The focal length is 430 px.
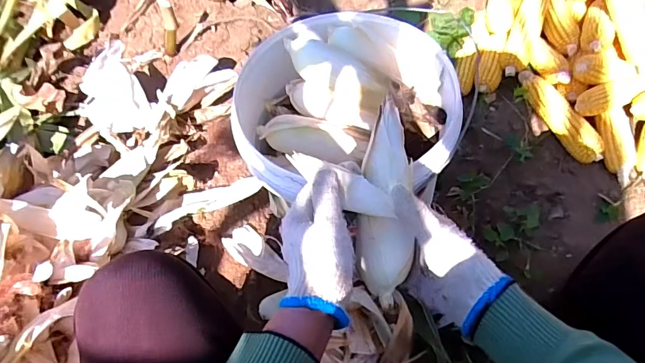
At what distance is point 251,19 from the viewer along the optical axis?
3.590 feet

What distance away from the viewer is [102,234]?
67.0cm

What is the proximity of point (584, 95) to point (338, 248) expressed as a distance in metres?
0.65

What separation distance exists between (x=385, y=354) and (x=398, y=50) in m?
0.48

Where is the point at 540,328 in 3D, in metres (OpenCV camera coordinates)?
(0.172, 0.116, 0.339)

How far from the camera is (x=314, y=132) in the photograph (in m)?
0.63

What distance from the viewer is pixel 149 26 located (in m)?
1.09

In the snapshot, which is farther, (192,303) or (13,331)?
(13,331)

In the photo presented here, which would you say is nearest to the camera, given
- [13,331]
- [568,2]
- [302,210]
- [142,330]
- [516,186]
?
[142,330]

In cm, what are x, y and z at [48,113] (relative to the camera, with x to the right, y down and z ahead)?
(-65.5, -16.2, 102.6)

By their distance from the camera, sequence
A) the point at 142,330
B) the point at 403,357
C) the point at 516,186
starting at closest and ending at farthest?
1. the point at 142,330
2. the point at 403,357
3. the point at 516,186

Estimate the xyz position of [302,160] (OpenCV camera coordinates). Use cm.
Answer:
(-1.9, -2.1, 41.3)

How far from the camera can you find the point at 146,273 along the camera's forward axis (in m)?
0.35

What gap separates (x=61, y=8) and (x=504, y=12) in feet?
3.63

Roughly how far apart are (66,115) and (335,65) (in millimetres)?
742

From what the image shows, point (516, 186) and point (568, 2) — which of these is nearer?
point (516, 186)

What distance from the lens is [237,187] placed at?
85.8cm

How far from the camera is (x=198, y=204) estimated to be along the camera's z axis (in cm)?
82.2

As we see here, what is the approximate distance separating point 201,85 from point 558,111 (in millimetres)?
711

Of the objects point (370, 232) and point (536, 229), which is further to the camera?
point (536, 229)

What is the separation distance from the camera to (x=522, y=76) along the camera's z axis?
2.808ft

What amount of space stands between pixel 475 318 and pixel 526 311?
0.04m

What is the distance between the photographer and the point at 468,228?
784mm
